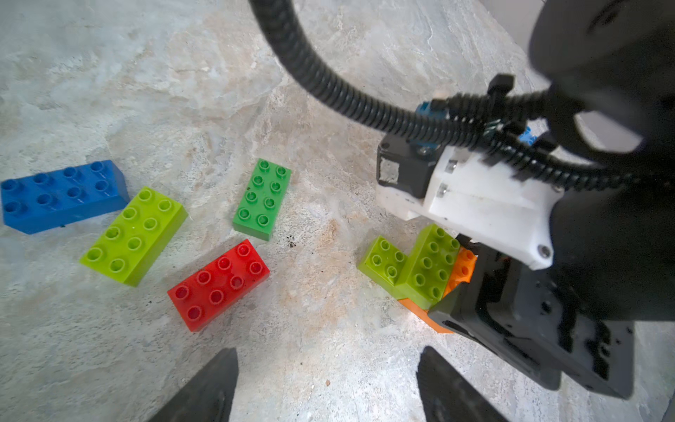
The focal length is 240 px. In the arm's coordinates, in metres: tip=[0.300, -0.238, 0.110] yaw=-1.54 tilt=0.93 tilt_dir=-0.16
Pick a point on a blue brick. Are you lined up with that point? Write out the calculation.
Blue brick: pixel (60, 195)
Where the gripper would land, going straight down: (296, 347)
Offset right in the image ≈ -0.172 m
Offset up in the image ≈ 0.091 m
Image right, in the arm's axes = (cos(yaw), sin(yaw)) = (cos(-1.54), sin(-1.54)) = (0.031, -1.000)
Image up, in the arm's axes = (-sin(yaw), cos(yaw)) = (1.000, 0.031)
Move = offset right * image right + offset up * image up = -0.172 * (0.031, -1.000) + 0.091 * (1.000, 0.031) = (0.086, 0.175) m
New position = tip + move = (0.300, -0.238) + (0.086, 0.175) = (0.386, -0.063) m
Distance to move = sqrt(0.086^2 + 0.175^2) = 0.195 m
Lined up (within 0.02 m)? 0.195 >= 0.02, so no
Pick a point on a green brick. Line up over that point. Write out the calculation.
Green brick: pixel (262, 199)
Where the gripper would land, going straight down: (296, 347)
Offset right in the image ≈ -0.037 m
Offset up in the image ≈ 0.105 m
Image right, in the arm's axes = (cos(yaw), sin(yaw)) = (cos(-1.54), sin(-1.54)) = (0.031, -1.000)
Image up, in the arm's axes = (-sin(yaw), cos(yaw)) = (1.000, 0.031)
Move = offset right * image right + offset up * image up = -0.037 * (0.031, -1.000) + 0.105 * (1.000, 0.031) = (0.104, 0.040) m
New position = tip + move = (0.300, -0.238) + (0.104, 0.040) = (0.404, -0.198) m
Distance to move = sqrt(0.104^2 + 0.040^2) = 0.111 m
Lined up before the move (within 0.02 m)? 0.111 >= 0.02, so no
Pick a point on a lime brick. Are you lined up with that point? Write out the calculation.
Lime brick: pixel (132, 236)
Where the gripper would land, going straight down: (296, 347)
Offset right in the image ≈ -0.121 m
Offset up in the image ≈ 0.068 m
Image right, in the arm's axes = (cos(yaw), sin(yaw)) = (cos(-1.54), sin(-1.54)) = (0.031, -1.000)
Image up, in the arm's axes = (-sin(yaw), cos(yaw)) = (1.000, 0.031)
Move = offset right * image right + offset up * image up = -0.121 * (0.031, -1.000) + 0.068 * (1.000, 0.031) = (0.064, 0.123) m
New position = tip + move = (0.300, -0.238) + (0.064, 0.123) = (0.364, -0.115) m
Distance to move = sqrt(0.064^2 + 0.123^2) = 0.139 m
Lined up (within 0.02 m)? 0.139 >= 0.02, so no
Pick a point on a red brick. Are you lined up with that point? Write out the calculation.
Red brick: pixel (219, 284)
Where the gripper would land, going straight down: (296, 347)
Offset right in the image ≈ -0.060 m
Offset up in the image ≈ 0.039 m
Image right, in the arm's axes = (cos(yaw), sin(yaw)) = (cos(-1.54), sin(-1.54)) = (0.031, -1.000)
Image up, in the arm's axes = (-sin(yaw), cos(yaw)) = (1.000, 0.031)
Move = offset right * image right + offset up * image up = -0.060 * (0.031, -1.000) + 0.039 * (1.000, 0.031) = (0.037, 0.061) m
New position = tip + move = (0.300, -0.238) + (0.037, 0.061) = (0.337, -0.177) m
Distance to move = sqrt(0.037^2 + 0.061^2) = 0.071 m
Lined up (within 0.02 m)? 0.071 >= 0.02, so no
